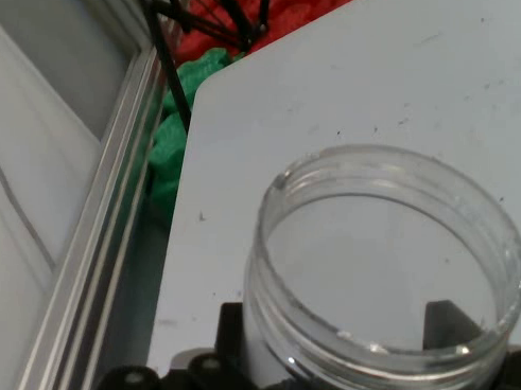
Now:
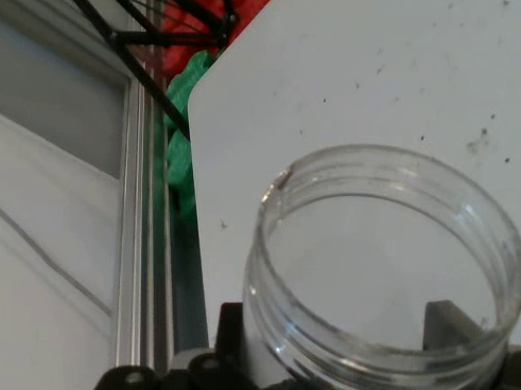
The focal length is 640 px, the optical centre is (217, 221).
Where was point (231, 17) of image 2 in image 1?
[262, 26]
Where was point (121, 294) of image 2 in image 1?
[71, 251]
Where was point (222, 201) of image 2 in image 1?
[206, 195]
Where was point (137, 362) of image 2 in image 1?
[69, 323]
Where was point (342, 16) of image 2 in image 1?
[377, 61]
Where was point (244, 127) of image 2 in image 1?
[249, 132]
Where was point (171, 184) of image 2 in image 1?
[151, 163]
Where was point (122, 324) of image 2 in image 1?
[63, 281]
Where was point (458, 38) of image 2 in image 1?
[487, 118]
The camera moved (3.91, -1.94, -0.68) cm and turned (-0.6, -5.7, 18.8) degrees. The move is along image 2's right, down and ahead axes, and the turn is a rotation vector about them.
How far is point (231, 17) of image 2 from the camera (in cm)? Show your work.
In image 1: (262, 26)
Lens distortion: small
Corrected for the turn = (262, 26) rotated by (0.6, 5.7, -18.8) degrees = (258, 3)
Disparity in x = 258 - 231 = 27 px
Pixels from centre = 258 - 217 = 41 px
Depth = (focal length * move right - pixels from centre * move ahead) / disparity = (640 * 3.91 - 41 * (-0.68)) / 27 = (2502.4 - (-27.88)) / 27 = 2530.28 / 27 = 93.7 cm
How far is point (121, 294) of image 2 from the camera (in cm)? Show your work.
In image 1: (71, 251)
Lens distortion: small
Corrected for the turn = (71, 251) rotated by (0.6, 5.7, -18.8) degrees = (152, 278)
Disparity in x = 152 - 121 = 31 px
Pixels from centre = 152 - 217 = -65 px
Depth = (focal length * move right - pixels from centre * move ahead) / disparity = (640 * 3.91 - (-65) * (-0.68)) / 31 = (2502.4 - 44.2) / 31 = 2458.2 / 31 = 79.3 cm
